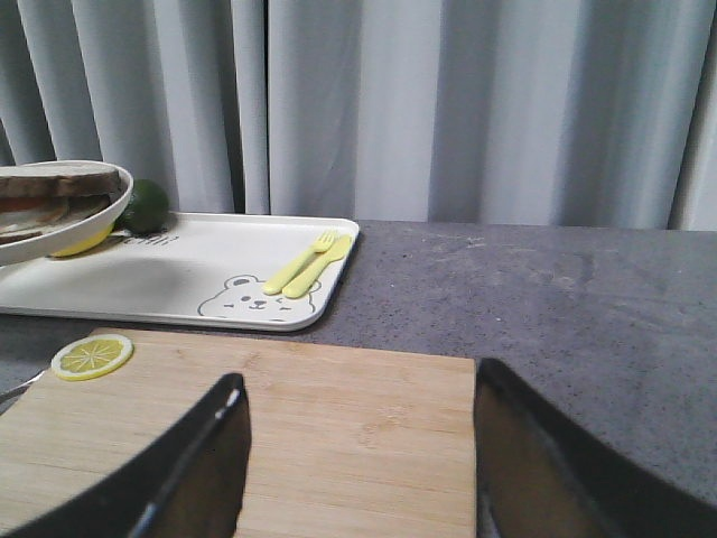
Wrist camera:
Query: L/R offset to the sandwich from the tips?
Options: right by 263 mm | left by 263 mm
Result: left by 263 mm
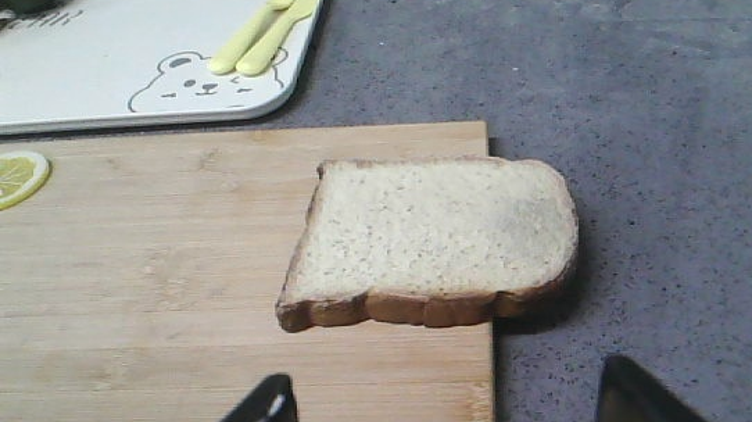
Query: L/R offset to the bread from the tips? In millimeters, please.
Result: Left by 8 mm
